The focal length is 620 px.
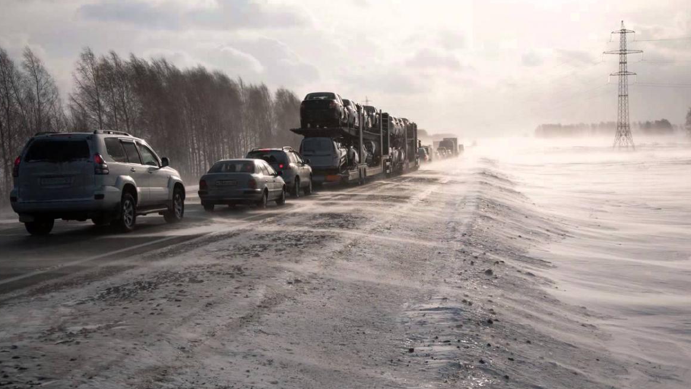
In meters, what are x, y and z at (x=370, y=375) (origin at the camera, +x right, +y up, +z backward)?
(0.18, -1.30, -4.43)

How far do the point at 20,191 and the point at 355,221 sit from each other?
22.3 feet

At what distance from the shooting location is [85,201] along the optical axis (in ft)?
37.7

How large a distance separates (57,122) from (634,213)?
38.3 metres

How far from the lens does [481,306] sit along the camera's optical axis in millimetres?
6634

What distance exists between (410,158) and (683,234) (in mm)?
33749

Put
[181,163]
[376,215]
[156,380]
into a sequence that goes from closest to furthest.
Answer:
[156,380]
[376,215]
[181,163]

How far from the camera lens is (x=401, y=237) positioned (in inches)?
457

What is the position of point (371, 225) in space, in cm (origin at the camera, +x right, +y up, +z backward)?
(55, -67, -1312)

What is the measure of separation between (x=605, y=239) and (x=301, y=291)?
932cm

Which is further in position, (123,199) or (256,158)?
(256,158)

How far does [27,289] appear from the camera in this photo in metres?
6.85

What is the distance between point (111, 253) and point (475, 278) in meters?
5.53

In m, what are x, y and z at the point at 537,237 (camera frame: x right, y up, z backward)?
(4.37, -0.99, -14.04)

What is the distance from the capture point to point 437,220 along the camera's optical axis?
14.6m

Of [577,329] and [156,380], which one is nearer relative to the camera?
[156,380]

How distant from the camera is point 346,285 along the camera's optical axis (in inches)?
289

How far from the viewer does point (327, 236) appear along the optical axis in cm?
1139

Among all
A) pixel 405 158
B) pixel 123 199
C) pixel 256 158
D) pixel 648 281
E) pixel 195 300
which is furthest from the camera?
pixel 405 158

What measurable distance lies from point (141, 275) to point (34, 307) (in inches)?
70.0

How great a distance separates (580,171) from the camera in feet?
164

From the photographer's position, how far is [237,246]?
1013 cm

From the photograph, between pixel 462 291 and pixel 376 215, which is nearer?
pixel 462 291
